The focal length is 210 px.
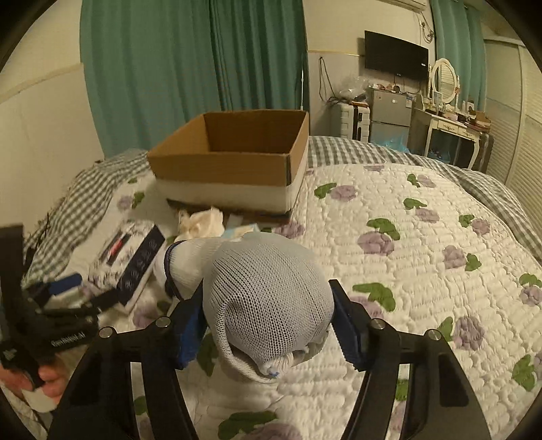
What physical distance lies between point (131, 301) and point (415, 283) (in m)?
0.329

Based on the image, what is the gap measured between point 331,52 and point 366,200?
202.4 centimetres

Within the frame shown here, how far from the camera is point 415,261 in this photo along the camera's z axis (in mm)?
203

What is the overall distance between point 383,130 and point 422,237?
1.707 m

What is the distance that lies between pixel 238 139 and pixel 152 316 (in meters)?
0.359

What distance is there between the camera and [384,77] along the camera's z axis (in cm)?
143.0

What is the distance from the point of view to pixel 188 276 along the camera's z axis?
13.2 cm

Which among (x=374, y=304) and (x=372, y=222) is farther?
(x=372, y=222)

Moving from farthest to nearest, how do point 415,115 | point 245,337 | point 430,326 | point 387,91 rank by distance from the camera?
point 415,115, point 387,91, point 430,326, point 245,337

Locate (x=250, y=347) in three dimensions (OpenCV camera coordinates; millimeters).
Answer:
(-8, 50, 77)

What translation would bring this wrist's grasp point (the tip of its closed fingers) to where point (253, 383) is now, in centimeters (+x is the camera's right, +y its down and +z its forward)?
(-1.5, 9.0, 0.5)

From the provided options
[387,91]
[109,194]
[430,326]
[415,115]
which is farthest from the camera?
[415,115]

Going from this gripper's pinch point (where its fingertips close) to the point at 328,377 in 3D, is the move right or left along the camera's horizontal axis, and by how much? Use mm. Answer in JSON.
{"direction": "right", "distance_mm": 46}

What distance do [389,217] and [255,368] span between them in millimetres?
266

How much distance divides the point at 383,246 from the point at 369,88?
5.856ft

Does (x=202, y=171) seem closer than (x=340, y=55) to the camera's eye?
Yes

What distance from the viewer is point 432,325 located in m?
0.141

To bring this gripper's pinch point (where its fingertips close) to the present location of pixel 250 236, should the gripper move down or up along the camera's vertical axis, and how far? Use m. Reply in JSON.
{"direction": "up", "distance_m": 0.032}

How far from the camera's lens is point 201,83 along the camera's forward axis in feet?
4.700

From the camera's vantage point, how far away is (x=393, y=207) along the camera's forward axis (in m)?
0.278

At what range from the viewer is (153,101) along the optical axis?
951 millimetres

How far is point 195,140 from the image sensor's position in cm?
37.2

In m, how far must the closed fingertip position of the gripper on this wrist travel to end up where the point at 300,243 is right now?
0.138

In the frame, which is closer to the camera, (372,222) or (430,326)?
(430,326)

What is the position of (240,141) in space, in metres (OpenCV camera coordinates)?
(-0.062, -0.179, 0.408)

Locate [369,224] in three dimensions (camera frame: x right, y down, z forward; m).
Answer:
(0.134, -0.003, 0.261)

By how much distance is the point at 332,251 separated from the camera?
24.0 cm
